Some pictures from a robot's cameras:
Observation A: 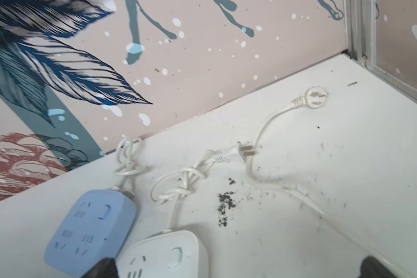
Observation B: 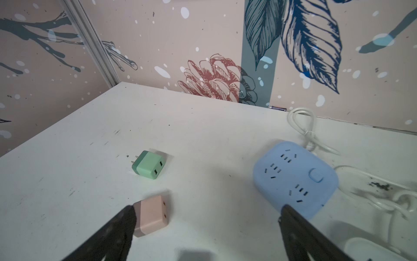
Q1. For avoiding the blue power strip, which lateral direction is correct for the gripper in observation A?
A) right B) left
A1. A

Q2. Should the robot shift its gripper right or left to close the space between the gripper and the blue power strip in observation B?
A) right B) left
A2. A

